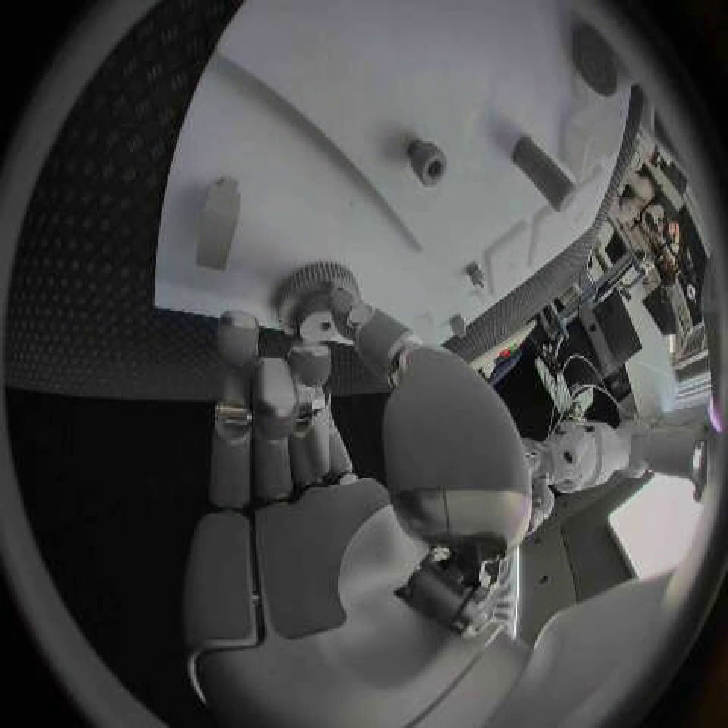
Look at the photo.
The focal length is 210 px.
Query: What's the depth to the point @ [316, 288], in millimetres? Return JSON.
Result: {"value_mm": 121}
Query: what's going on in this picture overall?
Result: a grey robot hand is reaching toward a pale board, with its fingers and thumb around a toothed gear near the edge. a few other parts stick up from the board, and there's a cluttered workspace off to the right. it's a round, wide-angle view with dark corners.
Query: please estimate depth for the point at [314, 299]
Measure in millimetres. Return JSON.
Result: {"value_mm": 123}
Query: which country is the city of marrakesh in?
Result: morocco
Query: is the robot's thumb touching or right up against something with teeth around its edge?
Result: yes, it's right up against a ridged, gear-like part.
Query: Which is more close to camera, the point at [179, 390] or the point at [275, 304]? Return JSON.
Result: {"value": "point at [275, 304]"}
